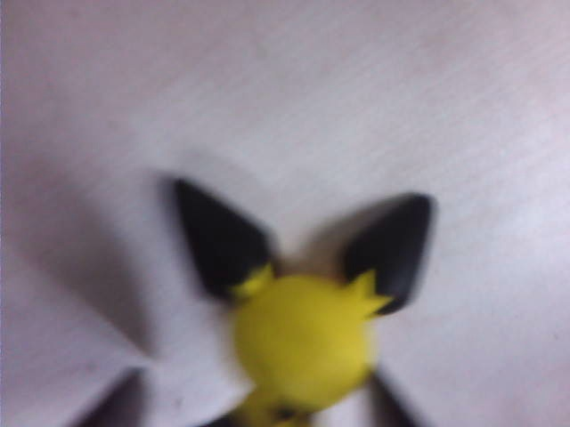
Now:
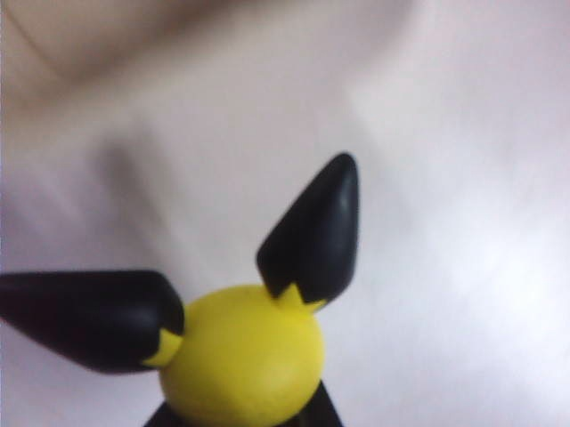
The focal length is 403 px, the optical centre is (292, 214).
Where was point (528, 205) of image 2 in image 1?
out of view
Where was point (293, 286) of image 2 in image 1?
moved
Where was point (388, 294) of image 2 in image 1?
[464, 77]
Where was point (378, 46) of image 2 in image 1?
out of view
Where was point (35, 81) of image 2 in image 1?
out of view
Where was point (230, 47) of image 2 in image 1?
out of view
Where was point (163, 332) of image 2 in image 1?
on the gripper
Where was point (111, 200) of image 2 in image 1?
out of view
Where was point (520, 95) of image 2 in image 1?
out of view
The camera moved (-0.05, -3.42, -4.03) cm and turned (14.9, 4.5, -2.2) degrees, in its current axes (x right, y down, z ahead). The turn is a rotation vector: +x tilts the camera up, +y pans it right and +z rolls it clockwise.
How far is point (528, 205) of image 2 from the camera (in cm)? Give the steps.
Same point in image 1: out of view, so can't triangulate
Depth by eye ≈ 15.2 cm
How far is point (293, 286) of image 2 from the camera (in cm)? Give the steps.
Same point in image 1: it moved, so can't triangulate
Depth by eye ≈ 7.6 cm
